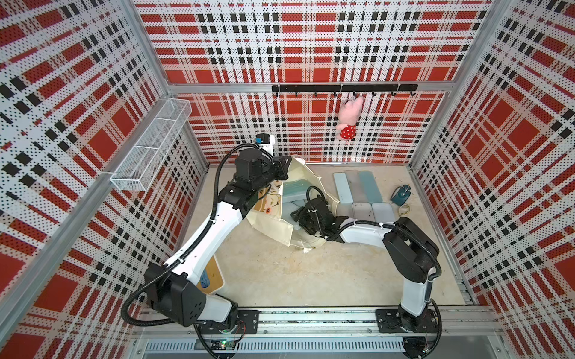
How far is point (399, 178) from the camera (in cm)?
117.5
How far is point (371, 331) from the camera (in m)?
0.73
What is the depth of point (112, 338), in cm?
65.4
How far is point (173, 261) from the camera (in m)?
0.43
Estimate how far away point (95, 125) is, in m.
0.61
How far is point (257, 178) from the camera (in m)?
0.61
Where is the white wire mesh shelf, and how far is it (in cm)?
(137, 172), 69.4 cm
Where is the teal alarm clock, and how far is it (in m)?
(400, 195), 1.000 m
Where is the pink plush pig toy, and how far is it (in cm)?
(349, 113), 93.3 cm
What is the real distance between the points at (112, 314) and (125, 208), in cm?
31.5
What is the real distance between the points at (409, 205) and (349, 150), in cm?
42.8
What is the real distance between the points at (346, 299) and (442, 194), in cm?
67.3
